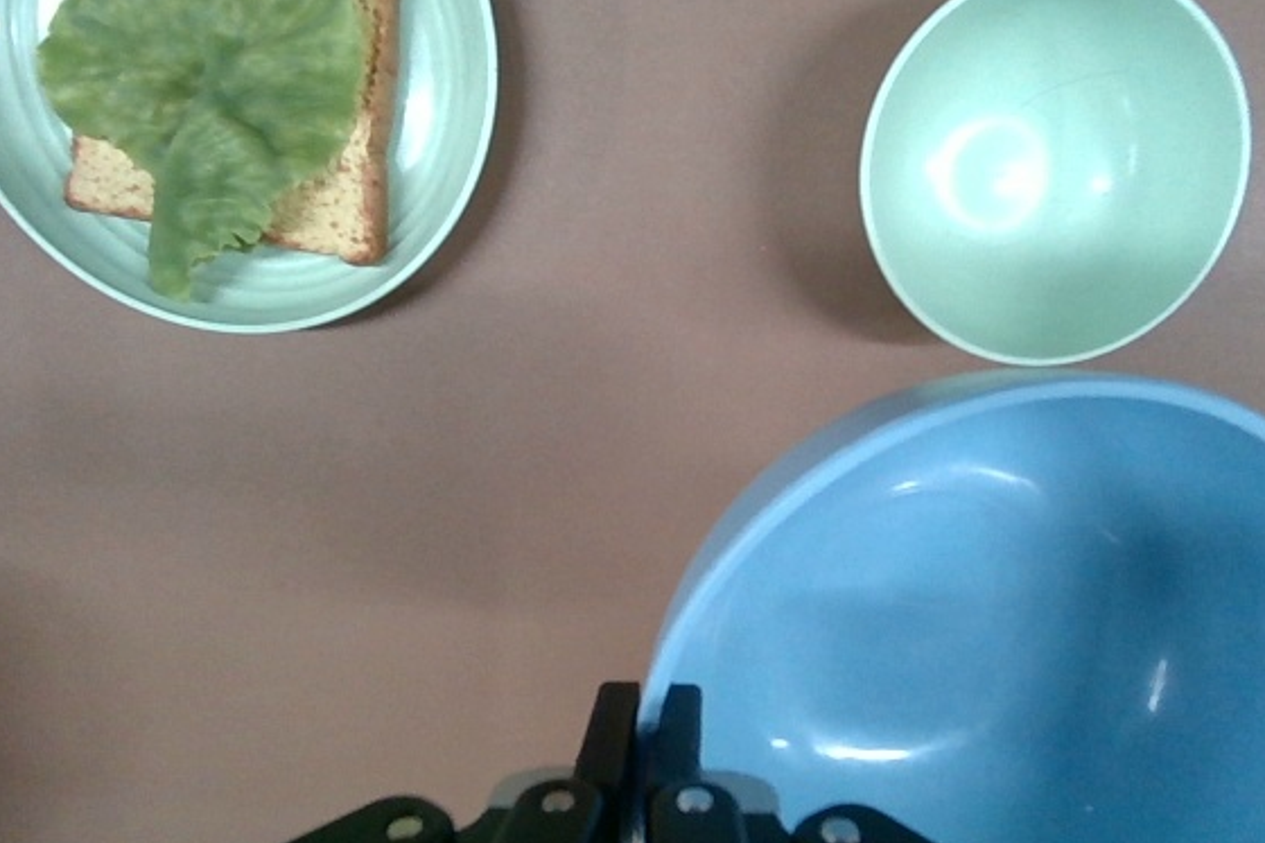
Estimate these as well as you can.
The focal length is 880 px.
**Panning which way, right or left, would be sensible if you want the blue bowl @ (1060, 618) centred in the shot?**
right

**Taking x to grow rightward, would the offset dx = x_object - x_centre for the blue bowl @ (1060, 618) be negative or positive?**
positive

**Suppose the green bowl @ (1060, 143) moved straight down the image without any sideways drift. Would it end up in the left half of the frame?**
no

